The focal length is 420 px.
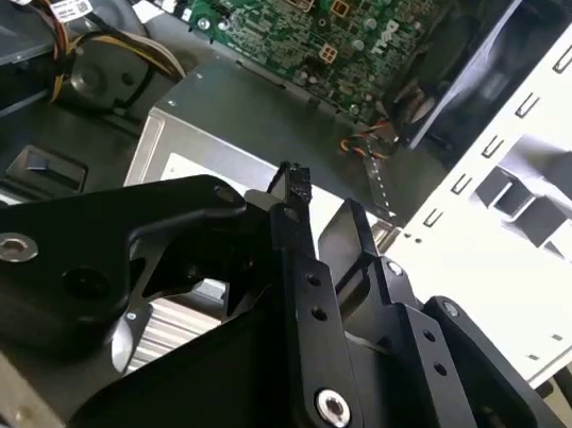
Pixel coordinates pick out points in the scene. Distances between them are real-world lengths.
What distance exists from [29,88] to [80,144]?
0.167 feet

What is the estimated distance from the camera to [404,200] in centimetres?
23.6

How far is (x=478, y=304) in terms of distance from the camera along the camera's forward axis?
0.46 meters

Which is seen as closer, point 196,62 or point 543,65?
point 543,65

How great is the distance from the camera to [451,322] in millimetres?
102

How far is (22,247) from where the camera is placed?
68 millimetres

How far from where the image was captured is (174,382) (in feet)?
0.21

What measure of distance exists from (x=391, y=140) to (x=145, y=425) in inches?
11.16

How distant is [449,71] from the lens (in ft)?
0.69

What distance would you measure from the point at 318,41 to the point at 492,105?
16.8cm

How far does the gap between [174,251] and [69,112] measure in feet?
1.00

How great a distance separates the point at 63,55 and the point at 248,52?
0.13 m

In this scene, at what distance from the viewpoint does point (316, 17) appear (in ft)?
1.02

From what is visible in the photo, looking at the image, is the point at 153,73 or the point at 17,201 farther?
the point at 153,73

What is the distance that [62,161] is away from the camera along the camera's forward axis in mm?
227

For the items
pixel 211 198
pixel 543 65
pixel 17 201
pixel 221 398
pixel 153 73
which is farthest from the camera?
pixel 153 73

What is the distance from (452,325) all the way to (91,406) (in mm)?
81

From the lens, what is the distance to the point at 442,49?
230 mm

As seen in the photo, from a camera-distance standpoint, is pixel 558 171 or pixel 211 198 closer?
pixel 211 198

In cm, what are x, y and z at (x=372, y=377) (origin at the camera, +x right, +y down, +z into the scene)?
(1.7, 3.1, 7.9)

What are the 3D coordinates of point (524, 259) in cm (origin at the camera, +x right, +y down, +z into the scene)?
(25.1, 4.8, 42.8)

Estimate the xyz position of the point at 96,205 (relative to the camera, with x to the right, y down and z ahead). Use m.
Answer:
(-0.037, -0.002, 0.084)

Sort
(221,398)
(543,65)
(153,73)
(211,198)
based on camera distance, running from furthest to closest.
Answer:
(153,73), (543,65), (211,198), (221,398)
